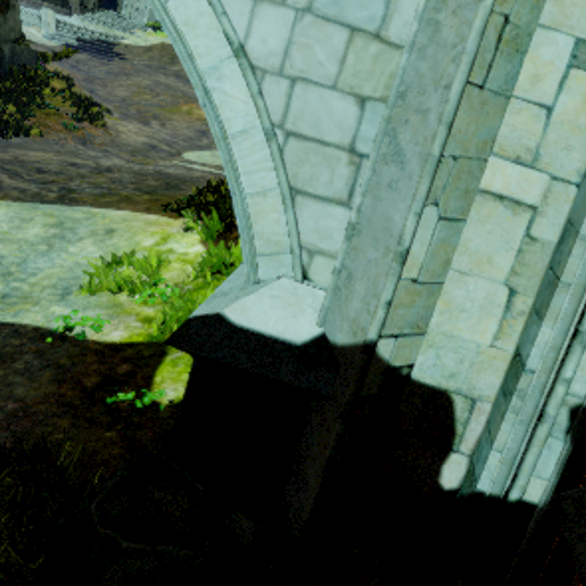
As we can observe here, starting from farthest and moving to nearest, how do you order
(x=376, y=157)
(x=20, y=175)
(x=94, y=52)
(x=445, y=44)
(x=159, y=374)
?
1. (x=94, y=52)
2. (x=20, y=175)
3. (x=159, y=374)
4. (x=376, y=157)
5. (x=445, y=44)

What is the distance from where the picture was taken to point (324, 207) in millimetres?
4864

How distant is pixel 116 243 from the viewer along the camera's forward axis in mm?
9874

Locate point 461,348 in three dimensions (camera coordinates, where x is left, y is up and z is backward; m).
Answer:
(-1.29, -0.41, -4.74)

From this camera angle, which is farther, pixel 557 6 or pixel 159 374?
pixel 159 374

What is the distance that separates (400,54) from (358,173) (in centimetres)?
93

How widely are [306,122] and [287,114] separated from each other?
0.16 metres

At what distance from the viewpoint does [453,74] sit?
3756 mm

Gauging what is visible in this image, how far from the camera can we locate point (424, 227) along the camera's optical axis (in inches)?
166

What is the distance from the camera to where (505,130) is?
13.7 ft

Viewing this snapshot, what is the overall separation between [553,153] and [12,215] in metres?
8.56

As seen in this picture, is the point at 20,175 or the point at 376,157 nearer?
the point at 376,157

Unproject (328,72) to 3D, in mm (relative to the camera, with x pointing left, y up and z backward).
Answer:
(-272, 1628, -4537)

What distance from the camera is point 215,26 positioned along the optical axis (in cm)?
458

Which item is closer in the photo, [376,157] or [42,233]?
[376,157]

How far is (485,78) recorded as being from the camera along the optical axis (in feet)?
12.7

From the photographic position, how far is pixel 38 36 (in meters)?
30.6

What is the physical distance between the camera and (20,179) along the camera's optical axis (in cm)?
1220

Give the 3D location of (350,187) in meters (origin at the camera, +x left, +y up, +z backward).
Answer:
(-0.45, 0.81, -4.78)

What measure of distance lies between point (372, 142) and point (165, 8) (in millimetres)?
1773

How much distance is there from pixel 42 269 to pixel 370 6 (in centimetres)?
633

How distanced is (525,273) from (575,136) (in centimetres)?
104

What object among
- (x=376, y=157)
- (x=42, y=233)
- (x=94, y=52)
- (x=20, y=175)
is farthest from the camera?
(x=94, y=52)
